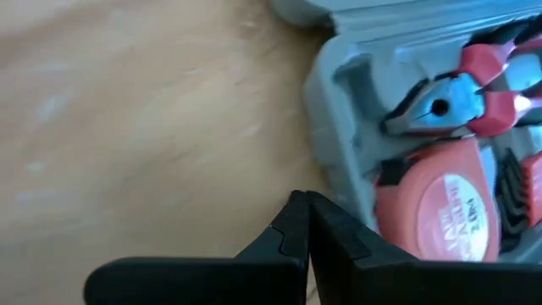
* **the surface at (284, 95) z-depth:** 10.5 cm
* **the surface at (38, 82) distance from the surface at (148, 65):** 2.9 cm
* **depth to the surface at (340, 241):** 6.4 cm
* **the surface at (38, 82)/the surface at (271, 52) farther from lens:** the surface at (271, 52)
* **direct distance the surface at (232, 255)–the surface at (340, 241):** 4.4 cm
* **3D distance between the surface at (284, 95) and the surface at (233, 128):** 2.5 cm
